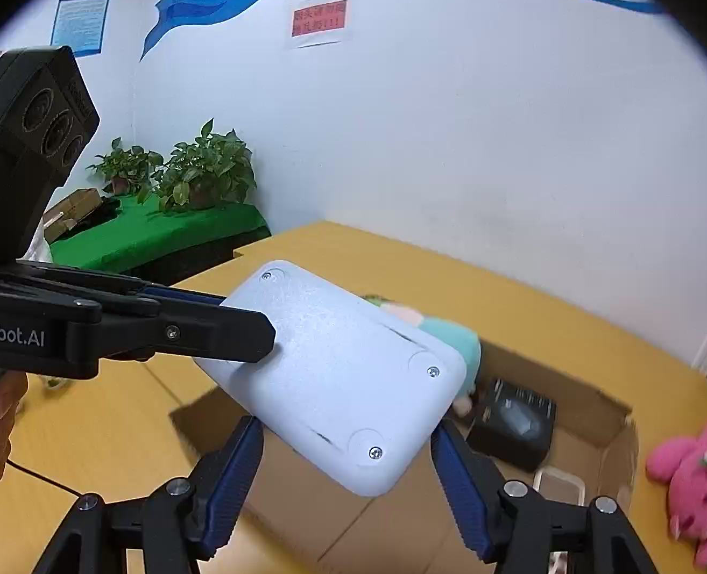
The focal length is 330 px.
What is the distance between the camera and the spot at pixel <436, 267>? Tell me briefly. Along the camera's viewing axis, the spot at pixel <436, 267> is 32.6 in out.
What is the distance between the camera and the spot at pixel <445, 528>? Tell me briefly. Along the camera's viewing axis, the spot at pixel <445, 528> is 9.8 in out.
What is the distance between the camera and the spot at pixel <276, 409>? Tell me briefly. Along the camera's viewing axis, the spot at pixel <276, 409> is 4.2 in out.
What is the distance between the camera and the spot at pixel <208, 101>? Tell me briefly. Along the camera's viewing axis, the spot at pixel <208, 101> is 48.0 in out.
What is the distance between the camera and the spot at pixel <481, 160>? Tell me briefly. Along the camera's viewing axis, the spot at pixel <481, 160> is 30.6 in out.
What is the distance between the camera and the spot at pixel <271, 371>? Tell me briefly. Along the camera's viewing axis, the spot at pixel <271, 371> is 4.4 in out.
